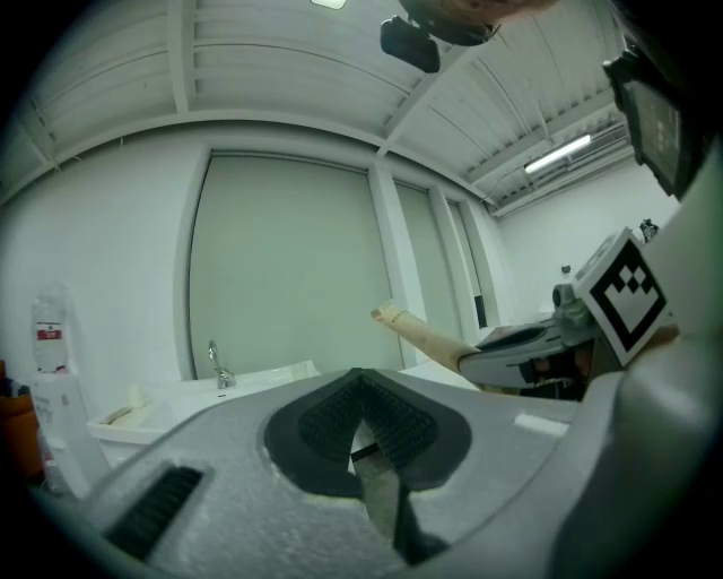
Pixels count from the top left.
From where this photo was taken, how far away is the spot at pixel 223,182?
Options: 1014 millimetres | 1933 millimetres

1014 millimetres

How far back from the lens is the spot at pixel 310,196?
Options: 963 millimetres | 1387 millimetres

1387 millimetres

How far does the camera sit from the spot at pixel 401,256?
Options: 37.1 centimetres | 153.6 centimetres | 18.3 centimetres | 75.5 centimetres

153.6 centimetres

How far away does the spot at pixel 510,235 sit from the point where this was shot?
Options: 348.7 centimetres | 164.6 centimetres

348.7 centimetres

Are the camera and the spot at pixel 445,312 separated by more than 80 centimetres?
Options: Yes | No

Yes

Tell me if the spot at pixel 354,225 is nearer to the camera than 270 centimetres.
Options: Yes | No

Yes

